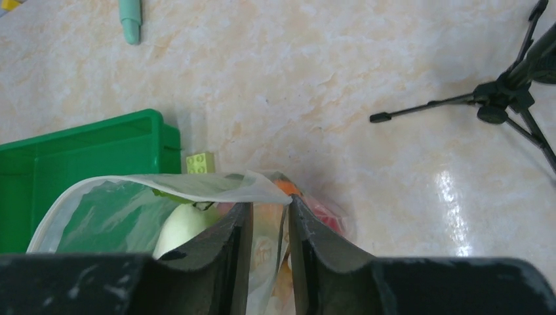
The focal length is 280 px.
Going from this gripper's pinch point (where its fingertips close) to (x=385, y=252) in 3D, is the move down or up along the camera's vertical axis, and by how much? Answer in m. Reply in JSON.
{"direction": "down", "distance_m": 0.083}

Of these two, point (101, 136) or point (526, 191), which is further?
point (101, 136)

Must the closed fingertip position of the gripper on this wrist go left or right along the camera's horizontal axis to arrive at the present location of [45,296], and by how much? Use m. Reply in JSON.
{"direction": "left", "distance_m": 0.021}

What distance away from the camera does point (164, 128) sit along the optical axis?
15.26 inches

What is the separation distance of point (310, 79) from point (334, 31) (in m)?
0.068

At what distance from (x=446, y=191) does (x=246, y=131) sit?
0.823 ft

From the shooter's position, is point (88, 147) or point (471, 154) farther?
point (88, 147)

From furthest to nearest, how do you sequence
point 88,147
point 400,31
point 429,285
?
1. point 88,147
2. point 400,31
3. point 429,285

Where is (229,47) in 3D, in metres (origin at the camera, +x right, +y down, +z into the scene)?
(-0.072, -0.165, 0.416)

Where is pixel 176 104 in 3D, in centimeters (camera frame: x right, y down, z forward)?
(-15.8, -8.5, 43.9)

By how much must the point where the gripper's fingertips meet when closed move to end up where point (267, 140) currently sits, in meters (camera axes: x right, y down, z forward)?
(-0.010, -0.045, 0.229)

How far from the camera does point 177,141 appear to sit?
0.417 metres

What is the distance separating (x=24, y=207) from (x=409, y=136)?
656mm

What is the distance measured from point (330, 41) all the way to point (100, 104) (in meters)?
0.412

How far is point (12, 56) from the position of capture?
0.616 metres

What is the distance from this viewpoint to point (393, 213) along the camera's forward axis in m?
0.314

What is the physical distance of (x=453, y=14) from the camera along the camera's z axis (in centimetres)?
31.5

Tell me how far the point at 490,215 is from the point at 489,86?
13.0 centimetres

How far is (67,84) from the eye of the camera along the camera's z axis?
540 mm

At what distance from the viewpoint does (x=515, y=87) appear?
22.4cm

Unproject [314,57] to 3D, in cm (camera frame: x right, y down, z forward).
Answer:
(4.7, -13.2, 36.8)

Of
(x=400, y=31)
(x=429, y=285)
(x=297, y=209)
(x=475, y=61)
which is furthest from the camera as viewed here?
(x=400, y=31)

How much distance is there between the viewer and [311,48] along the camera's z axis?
0.371 metres

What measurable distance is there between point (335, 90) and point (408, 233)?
0.611ft

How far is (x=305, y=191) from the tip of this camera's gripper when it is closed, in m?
0.206

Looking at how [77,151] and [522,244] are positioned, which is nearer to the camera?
[522,244]

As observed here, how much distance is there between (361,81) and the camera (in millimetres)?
343
